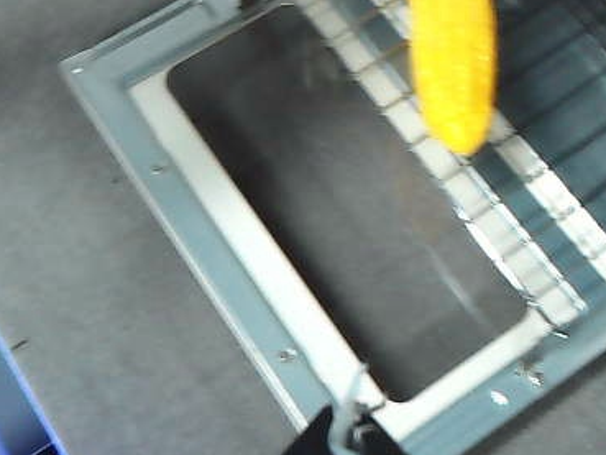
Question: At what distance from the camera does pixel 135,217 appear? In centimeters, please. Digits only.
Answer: 42.6

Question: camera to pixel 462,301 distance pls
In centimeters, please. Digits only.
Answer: 39.9

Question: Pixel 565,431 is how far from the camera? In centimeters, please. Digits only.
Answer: 37.1

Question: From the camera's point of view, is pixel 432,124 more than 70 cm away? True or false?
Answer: False

